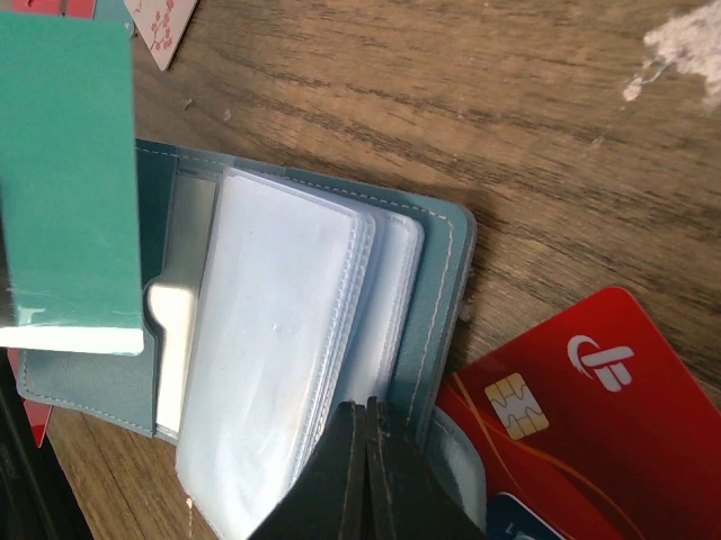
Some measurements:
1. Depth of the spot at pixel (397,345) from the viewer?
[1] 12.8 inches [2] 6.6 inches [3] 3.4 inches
3
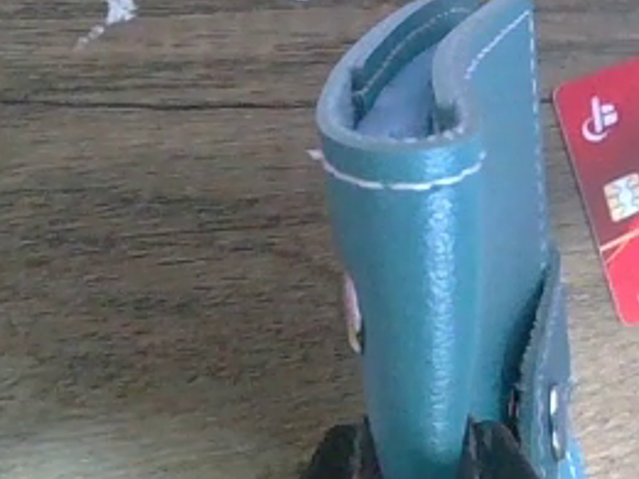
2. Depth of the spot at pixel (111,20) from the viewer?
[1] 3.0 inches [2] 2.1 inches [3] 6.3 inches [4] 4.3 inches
3
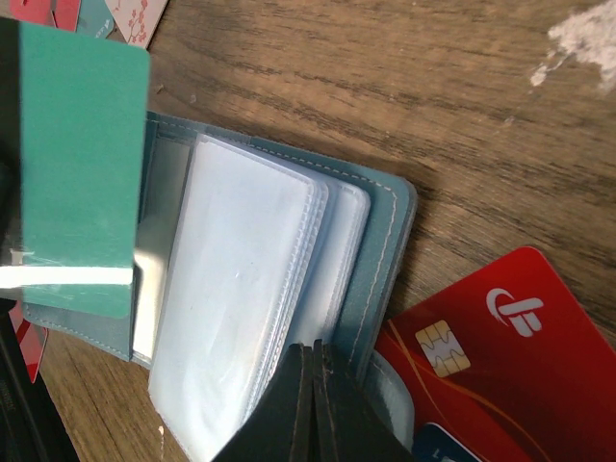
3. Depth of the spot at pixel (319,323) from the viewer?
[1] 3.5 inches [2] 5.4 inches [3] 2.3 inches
1
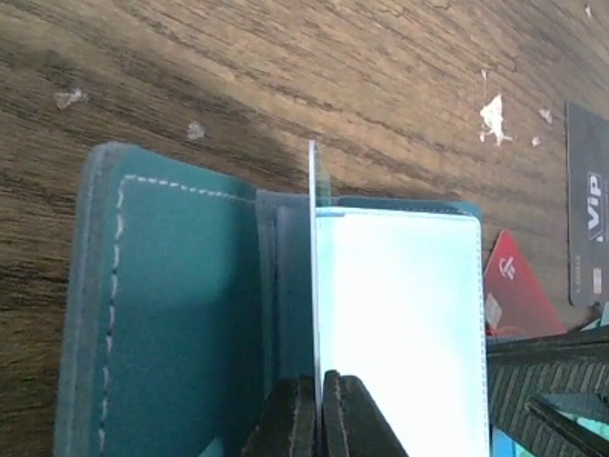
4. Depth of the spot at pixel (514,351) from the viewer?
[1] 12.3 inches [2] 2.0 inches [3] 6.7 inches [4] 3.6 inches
3
